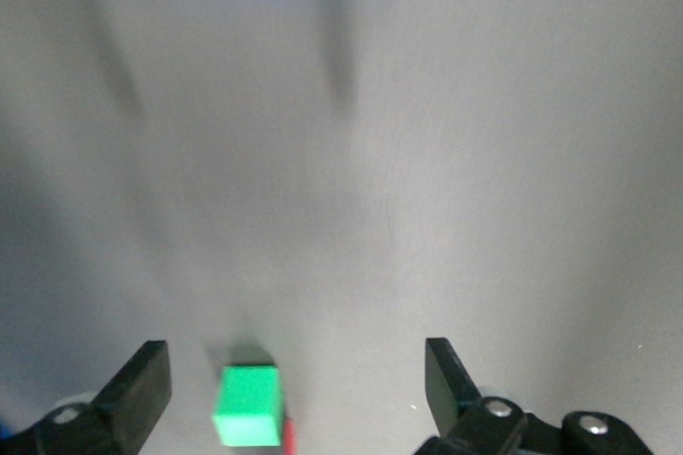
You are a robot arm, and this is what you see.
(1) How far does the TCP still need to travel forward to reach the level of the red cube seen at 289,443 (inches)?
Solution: Approximately 6.4 inches.
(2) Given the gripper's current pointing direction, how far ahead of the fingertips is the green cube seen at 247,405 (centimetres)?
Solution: Approximately 9.9 centimetres.
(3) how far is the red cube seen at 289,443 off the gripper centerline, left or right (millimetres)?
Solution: 19 millimetres to the left.
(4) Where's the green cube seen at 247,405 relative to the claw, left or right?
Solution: Left.
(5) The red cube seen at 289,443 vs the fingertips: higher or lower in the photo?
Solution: Lower.
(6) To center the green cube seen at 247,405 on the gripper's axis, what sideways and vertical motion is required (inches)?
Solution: 1.5 inches to the left / 2.9 inches down.
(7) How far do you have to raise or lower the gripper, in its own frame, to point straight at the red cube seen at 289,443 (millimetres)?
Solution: 140 millimetres down.
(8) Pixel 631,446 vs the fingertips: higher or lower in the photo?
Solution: Lower.
